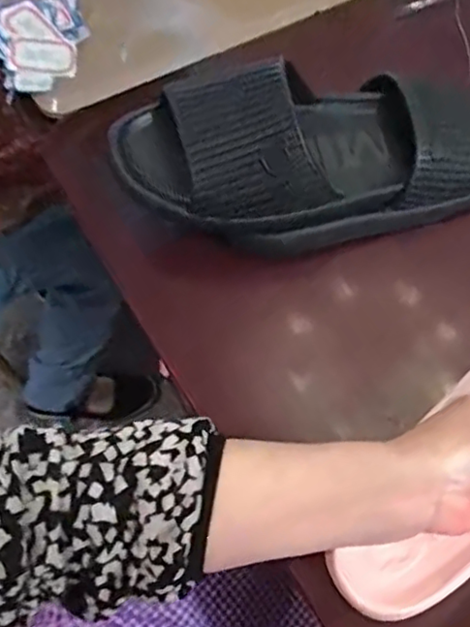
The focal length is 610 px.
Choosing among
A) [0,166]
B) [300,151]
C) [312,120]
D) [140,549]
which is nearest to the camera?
[140,549]

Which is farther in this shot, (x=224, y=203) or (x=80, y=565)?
(x=224, y=203)

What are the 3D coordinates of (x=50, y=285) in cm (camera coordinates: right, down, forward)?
(-27.3, -4.0, 98.7)

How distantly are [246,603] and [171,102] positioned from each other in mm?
451

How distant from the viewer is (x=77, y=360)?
1111 mm

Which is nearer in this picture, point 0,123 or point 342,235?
point 342,235

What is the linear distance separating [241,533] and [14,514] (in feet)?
0.36

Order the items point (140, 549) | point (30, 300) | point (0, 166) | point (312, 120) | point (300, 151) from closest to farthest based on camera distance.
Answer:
point (140, 549) → point (300, 151) → point (312, 120) → point (0, 166) → point (30, 300)

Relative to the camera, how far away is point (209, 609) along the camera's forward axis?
0.56 m

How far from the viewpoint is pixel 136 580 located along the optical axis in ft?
1.04

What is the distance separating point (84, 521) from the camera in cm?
31.0

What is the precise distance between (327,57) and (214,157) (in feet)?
0.77

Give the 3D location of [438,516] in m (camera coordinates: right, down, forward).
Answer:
(0.111, 0.111, 0.319)

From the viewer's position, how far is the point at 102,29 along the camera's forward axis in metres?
0.63

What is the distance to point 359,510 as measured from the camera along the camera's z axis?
0.32 meters

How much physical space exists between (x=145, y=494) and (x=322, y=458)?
0.09 meters

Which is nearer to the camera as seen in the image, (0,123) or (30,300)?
(0,123)

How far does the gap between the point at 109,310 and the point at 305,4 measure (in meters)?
0.59

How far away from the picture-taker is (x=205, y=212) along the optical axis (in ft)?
1.46

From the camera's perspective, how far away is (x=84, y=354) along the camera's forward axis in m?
1.10

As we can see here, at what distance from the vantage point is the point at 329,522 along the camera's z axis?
1.051 ft

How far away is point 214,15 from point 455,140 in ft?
0.94

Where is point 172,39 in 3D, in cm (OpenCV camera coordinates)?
(-5.6, -26.4, 62.0)
